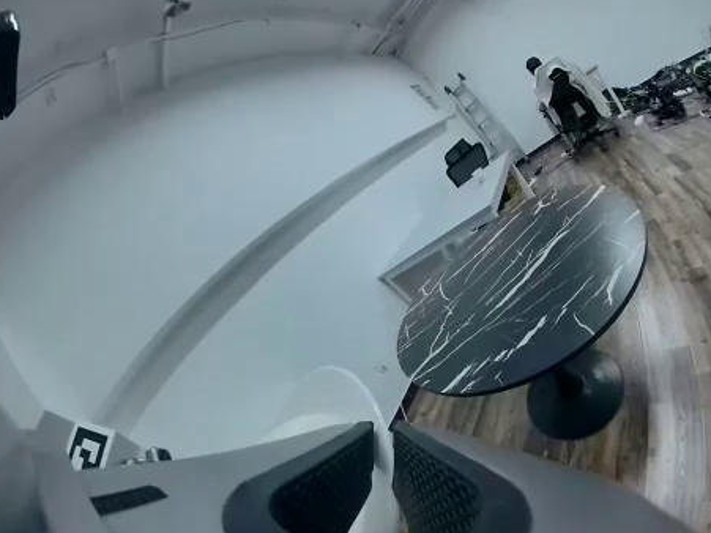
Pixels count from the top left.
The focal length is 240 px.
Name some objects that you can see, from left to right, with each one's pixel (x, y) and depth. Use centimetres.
- black office chair: [459, 172]; 231.4 cm
- white desk: [465, 208]; 124.1 cm
- white ladder: [492, 133]; 340.5 cm

